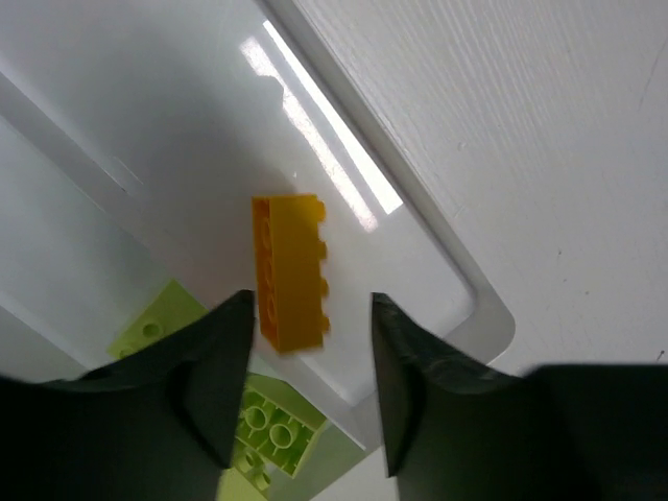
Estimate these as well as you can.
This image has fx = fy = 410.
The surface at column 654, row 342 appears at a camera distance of 10.8 in.
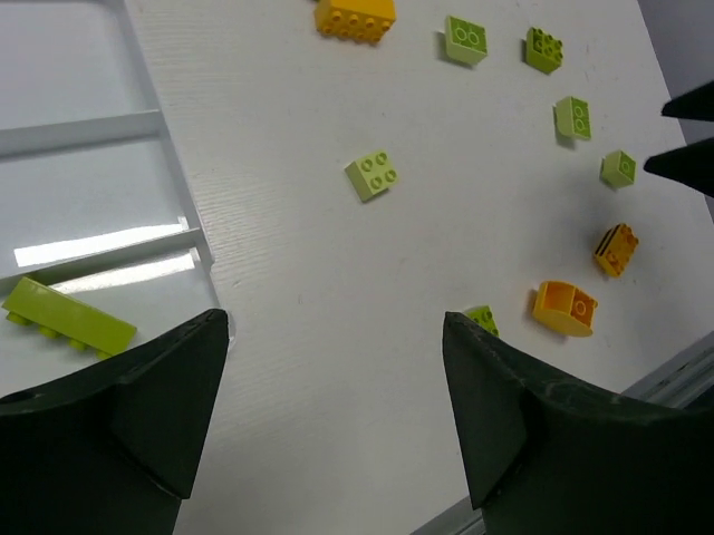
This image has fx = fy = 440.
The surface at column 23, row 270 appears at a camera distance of 10.1 in.
